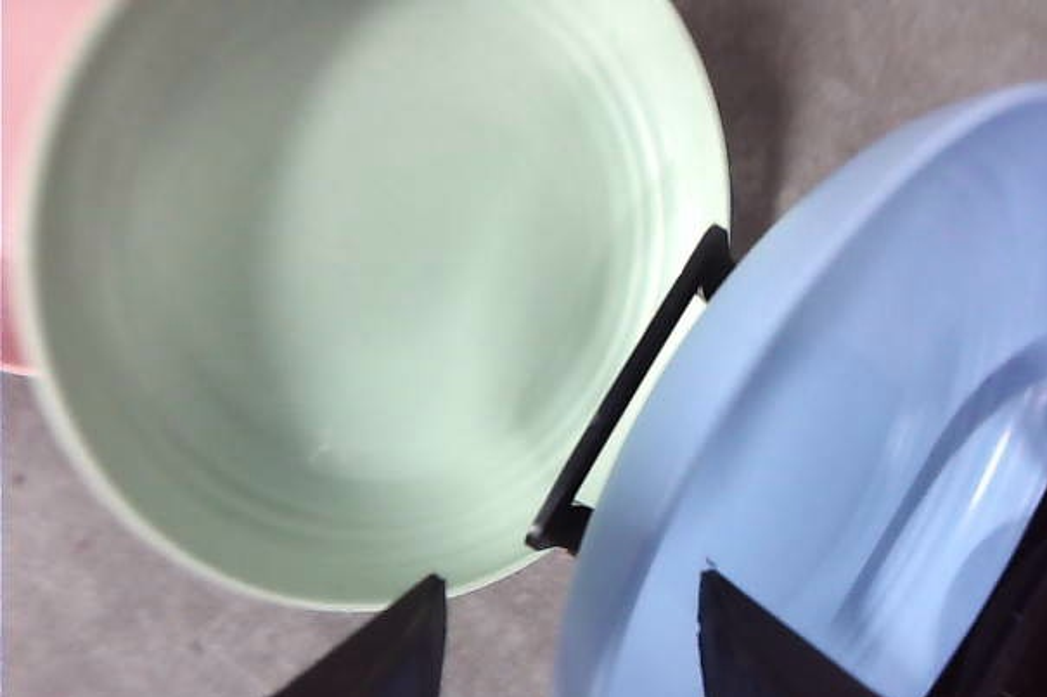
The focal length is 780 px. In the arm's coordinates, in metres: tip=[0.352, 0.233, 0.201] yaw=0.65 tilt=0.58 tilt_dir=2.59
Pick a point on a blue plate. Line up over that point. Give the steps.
Blue plate: at (848, 440)
Spot straight below the gripper: (573, 600)
Error right in the picture ≈ 0.054 m
Error up in the picture ≈ 0.036 m
Picture right, in the arm's axes = (cos(yaw), sin(yaw)) = (cos(0.65), sin(0.65)) = (0.796, 0.605)
Picture up, in the arm's axes = (-sin(yaw), cos(yaw)) = (-0.605, 0.796)
Move = error right * picture right + error up * picture up = 0.054 * (0.796, 0.605) + 0.036 * (-0.605, 0.796) = (0.021, 0.061) m
Goal = tip + move = (0.352, 0.233) + (0.021, 0.061) = (0.373, 0.294) m
Length of the move = sqrt(0.021^2 + 0.061^2) = 0.065 m
Lined up before moving (within 0.02 m)? 0.065 >= 0.02, so no
